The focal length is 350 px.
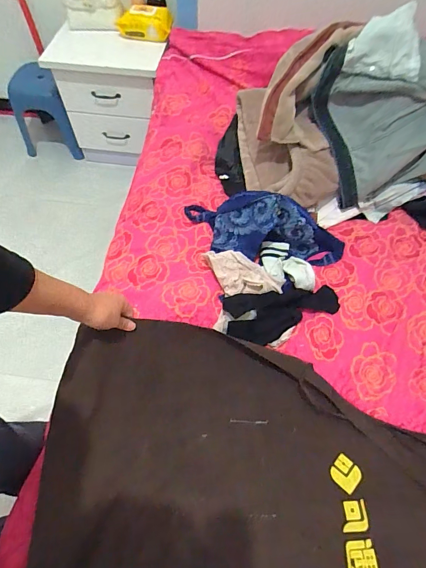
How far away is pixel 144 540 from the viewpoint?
0.565 m

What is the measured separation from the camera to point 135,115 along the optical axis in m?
1.462

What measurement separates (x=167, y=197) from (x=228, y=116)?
37.9cm

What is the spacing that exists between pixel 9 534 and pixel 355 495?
0.578m

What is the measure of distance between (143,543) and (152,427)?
0.575 ft

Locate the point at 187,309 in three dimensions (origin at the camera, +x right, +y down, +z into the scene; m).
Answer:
(-0.055, 0.055, 0.754)

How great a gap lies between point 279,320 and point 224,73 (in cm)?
94.4

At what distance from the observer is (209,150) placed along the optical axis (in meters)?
1.059

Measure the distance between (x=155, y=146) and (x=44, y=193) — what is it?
85.9 centimetres

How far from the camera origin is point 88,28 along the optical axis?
56.20 inches

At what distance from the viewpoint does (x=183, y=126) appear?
1.089m

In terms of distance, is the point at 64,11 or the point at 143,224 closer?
the point at 143,224

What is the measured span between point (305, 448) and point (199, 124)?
93.0 centimetres

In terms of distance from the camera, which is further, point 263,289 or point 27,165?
point 27,165

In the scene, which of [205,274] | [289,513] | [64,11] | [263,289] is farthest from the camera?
[64,11]

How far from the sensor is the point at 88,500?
0.570 meters

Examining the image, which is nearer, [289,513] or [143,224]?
[289,513]

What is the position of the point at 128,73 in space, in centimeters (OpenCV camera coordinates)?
(-31.9, -79.5, 134.1)

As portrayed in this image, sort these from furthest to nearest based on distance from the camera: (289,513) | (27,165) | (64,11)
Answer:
(27,165), (64,11), (289,513)

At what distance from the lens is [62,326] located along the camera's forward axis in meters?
1.259

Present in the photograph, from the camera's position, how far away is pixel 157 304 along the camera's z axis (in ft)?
2.472

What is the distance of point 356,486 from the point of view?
614 mm

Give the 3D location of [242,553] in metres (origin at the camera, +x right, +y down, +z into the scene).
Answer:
(0.048, 0.440, 0.571)
